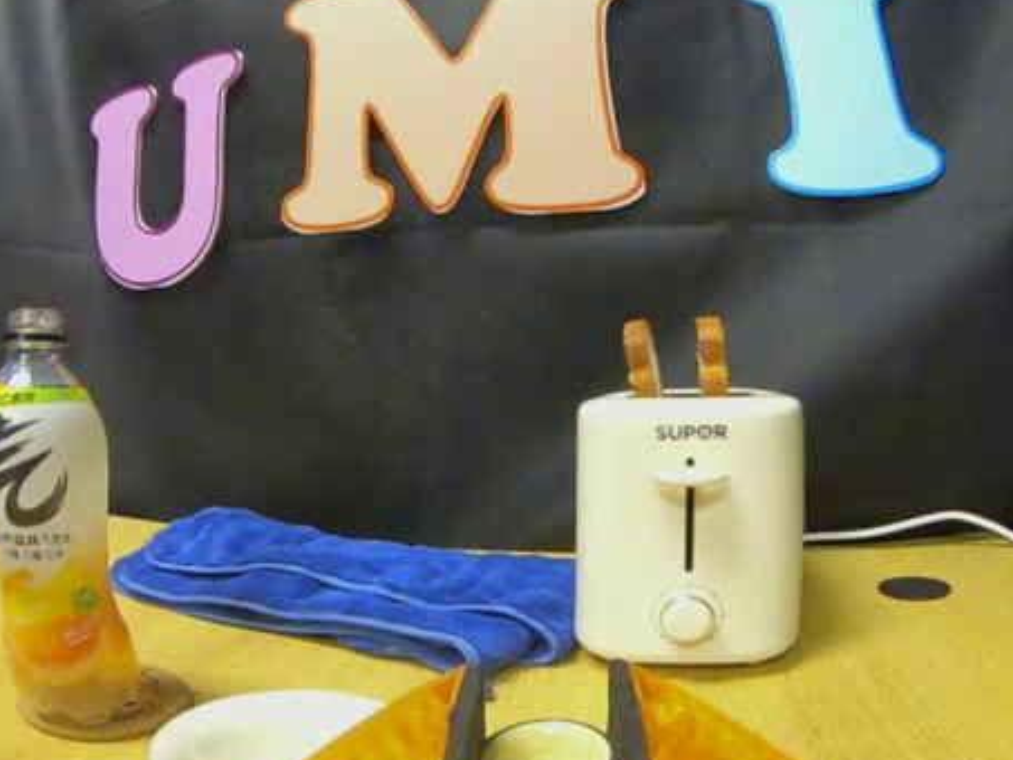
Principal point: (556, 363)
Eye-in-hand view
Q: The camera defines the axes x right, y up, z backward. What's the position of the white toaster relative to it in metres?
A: (0.072, -0.059, -0.376)
